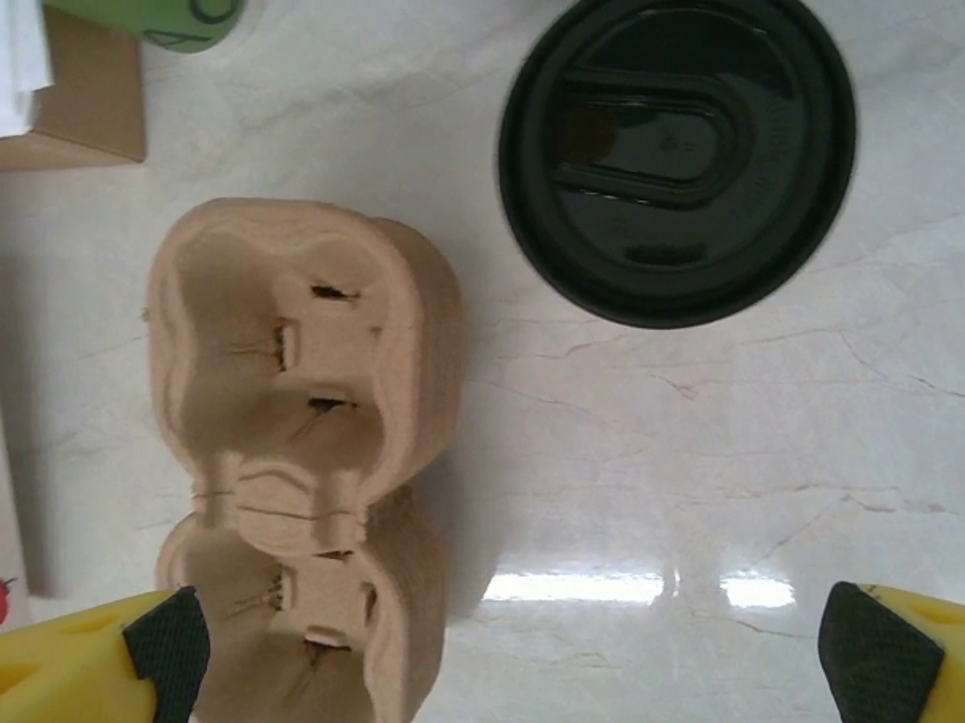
Prompt: Could you tell me the side and height adjustment to line the gripper up with the black lid near x=677, y=152? A rough figure will do. Don't use digits.
Response: Four centimetres right, six centimetres up.

Prompt: tcp to the black lid near x=677, y=152 along the approach axis, how far
A rough figure will do. Don't use digits.
Response: Nine centimetres.

